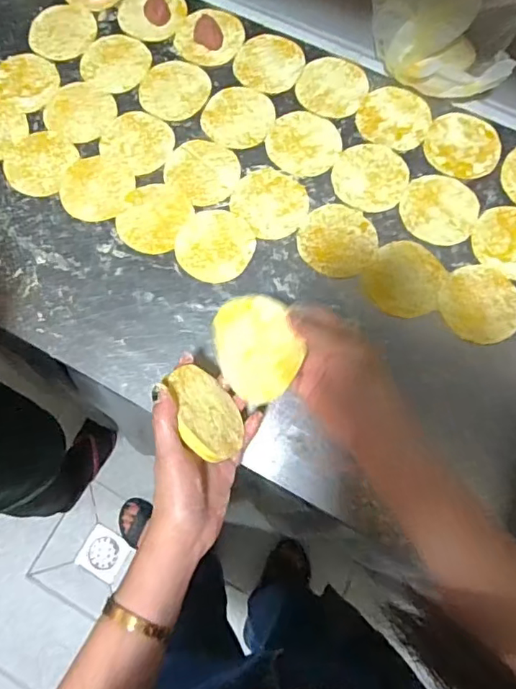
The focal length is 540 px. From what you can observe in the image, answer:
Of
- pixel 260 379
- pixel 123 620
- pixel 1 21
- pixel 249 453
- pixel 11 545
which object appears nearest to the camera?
pixel 123 620

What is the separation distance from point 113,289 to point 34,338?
9.5cm

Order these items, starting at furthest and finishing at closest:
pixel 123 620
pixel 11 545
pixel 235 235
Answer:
pixel 11 545 → pixel 235 235 → pixel 123 620

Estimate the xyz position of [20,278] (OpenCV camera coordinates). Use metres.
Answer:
(-0.253, -0.070, 0.548)

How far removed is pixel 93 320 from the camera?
53.9 cm

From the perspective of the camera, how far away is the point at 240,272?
56.8cm

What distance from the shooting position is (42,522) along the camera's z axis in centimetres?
123.3

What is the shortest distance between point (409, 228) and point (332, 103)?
18.1 cm

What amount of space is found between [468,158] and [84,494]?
3.518 feet

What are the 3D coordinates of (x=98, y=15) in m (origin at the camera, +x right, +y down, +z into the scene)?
(-0.203, -0.418, 0.651)

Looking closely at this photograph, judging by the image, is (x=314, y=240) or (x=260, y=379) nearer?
(x=260, y=379)

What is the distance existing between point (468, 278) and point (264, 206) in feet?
0.751

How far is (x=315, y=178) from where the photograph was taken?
60.4 cm

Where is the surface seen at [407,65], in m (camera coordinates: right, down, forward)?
(0.167, -0.316, 0.610)

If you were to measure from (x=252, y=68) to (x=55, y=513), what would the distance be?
3.397ft

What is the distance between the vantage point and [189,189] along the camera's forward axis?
0.591 meters

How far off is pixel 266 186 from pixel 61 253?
238 millimetres

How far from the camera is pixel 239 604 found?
1.179m

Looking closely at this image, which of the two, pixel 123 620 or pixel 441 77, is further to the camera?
pixel 441 77

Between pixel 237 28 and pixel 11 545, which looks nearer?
pixel 237 28

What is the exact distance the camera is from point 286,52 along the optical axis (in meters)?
0.650

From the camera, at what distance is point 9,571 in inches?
47.42

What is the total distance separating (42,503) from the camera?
118.0 centimetres
